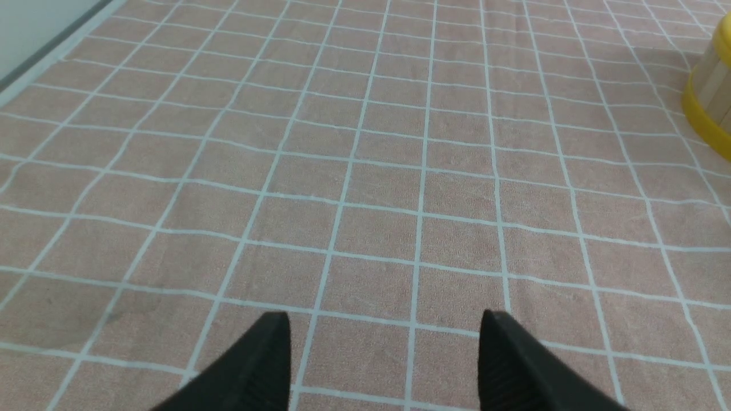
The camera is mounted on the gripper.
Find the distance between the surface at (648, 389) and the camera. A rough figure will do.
~25 centimeters
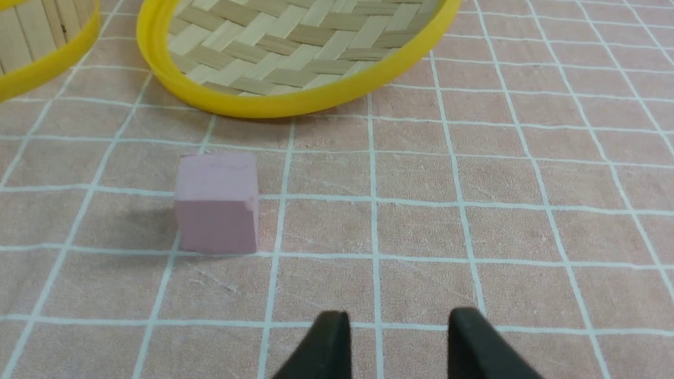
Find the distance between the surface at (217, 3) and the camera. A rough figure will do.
~44 centimeters
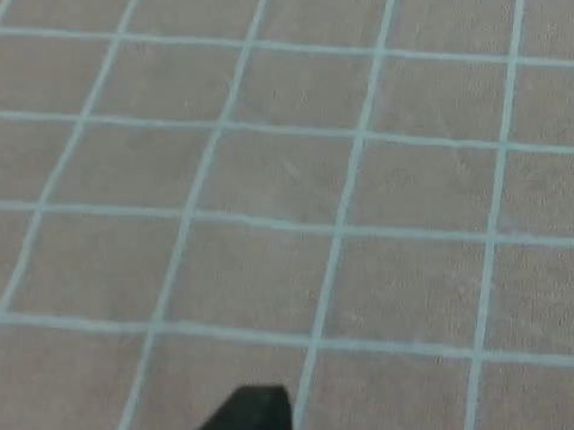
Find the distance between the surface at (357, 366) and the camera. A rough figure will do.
~32 centimeters
